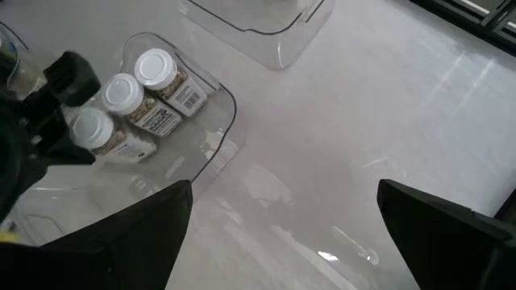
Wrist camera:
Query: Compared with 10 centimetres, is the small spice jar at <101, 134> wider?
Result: nope
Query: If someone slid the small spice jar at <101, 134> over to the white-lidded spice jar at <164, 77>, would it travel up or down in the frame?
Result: up
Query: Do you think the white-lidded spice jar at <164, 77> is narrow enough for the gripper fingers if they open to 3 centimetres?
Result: nope
